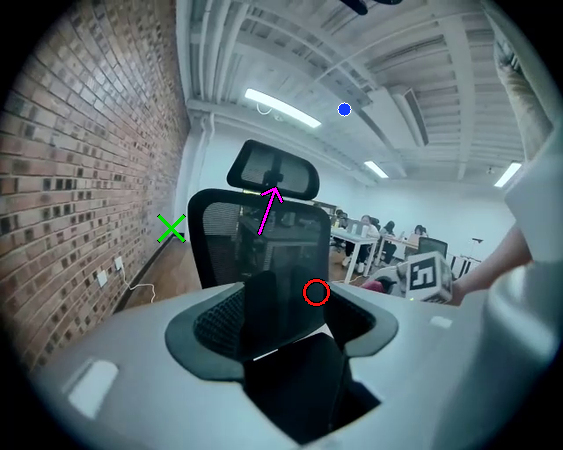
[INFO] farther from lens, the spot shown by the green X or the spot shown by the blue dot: The spot shown by the green X
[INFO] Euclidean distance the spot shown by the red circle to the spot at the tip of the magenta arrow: 0.424 m
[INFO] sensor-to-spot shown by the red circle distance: 0.458 m
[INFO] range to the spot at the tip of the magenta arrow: 0.483 m
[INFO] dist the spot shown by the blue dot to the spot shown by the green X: 3.801 m
